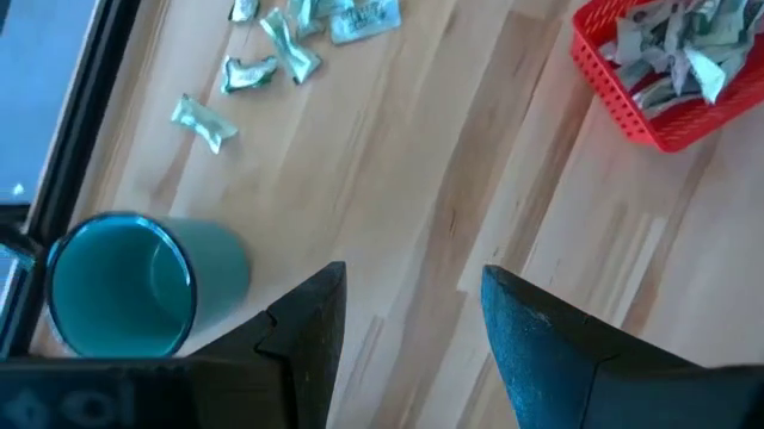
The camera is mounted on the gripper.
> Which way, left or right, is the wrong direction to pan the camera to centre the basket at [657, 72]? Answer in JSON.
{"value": "left"}
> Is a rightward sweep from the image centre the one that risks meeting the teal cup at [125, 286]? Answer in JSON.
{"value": "no"}
